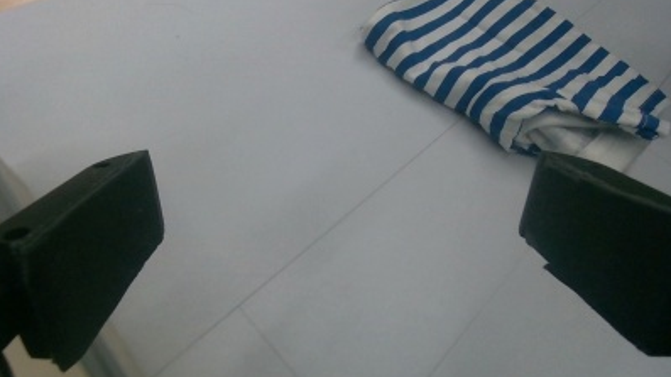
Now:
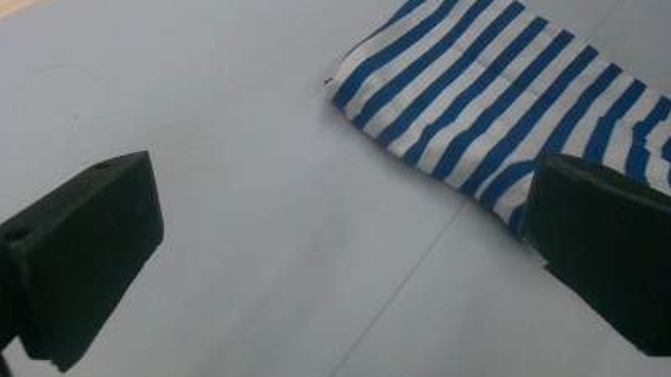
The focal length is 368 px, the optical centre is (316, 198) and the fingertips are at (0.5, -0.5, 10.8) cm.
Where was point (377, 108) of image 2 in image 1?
[398, 45]
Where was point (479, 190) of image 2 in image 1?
[468, 107]
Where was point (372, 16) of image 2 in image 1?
out of view
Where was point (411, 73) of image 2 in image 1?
[427, 29]
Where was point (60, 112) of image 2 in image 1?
[165, 32]
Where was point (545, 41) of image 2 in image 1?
[532, 14]
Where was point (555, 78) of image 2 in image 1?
[537, 42]
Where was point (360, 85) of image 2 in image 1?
[387, 27]
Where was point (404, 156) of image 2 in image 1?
[415, 81]
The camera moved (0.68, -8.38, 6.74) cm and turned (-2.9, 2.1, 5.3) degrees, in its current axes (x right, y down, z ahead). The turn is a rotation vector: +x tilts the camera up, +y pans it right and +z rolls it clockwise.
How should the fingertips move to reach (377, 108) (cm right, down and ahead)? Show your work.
In image 1: (398, 45)
Lens distortion: small
With the camera's turn undone = (398, 45) rotated by (2.9, -2.1, -5.3) degrees = (370, 17)
Disparity in y = 17 - 108 = -91 px
Pixels from centre = 17 - 198 = -181 px
Depth = (focal length * move down - pixels from centre * move ahead) / disparity = (368 * (-8.38) - (-181) * 6.74) / (-91) = (-3083.84 - (-1219.94)) / (-91) = -1863.9 / (-91) = 20.5 cm
Right of the camera = (x - centre x) * depth / focal length = (377 - 316) * 20.5 / 368 = 3.4 cm
Down from the camera = (y - centre y) * depth / focal length = (108 - 198) * 20.5 / 368 = -5.0 cm
From the fingertips = (right, down, depth) - fingertips = (3.4, -5.0, 20.5) - (0.5, -0.5, 10.8) = (2.9, -4.5, 9.7) cm
Between the fingers? no
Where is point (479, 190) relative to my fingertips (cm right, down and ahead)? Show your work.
In image 1: (468, 107)
Lens distortion: small
With the camera's turn undone = (468, 107) rotated by (2.9, -2.1, -5.3) degrees = (445, 75)
Disparity in y = 75 - 190 = -115 px
Pixels from centre = 75 - 198 = -123 px
Depth = (focal length * move down - pixels from centre * move ahead) / disparity = (368 * (-8.38) - (-123) * 6.74) / (-115) = (-3083.84 - (-829.02)) / (-115) = -2254.82 / (-115) = 19.6 cm
Right of the camera = (x - centre x) * depth / focal length = (479 - 316) * 19.6 / 368 = 8.7 cm
Down from the camera = (y - centre y) * depth / focal length = (190 - 198) * 19.6 / 368 = -0.4 cm
From the fingertips = (right, down, depth) - fingertips = (8.7, -0.4, 19.6) - (0.5, -0.5, 10.8) = (8.2, 0.1, 8.8) cm
Between the fingers? no
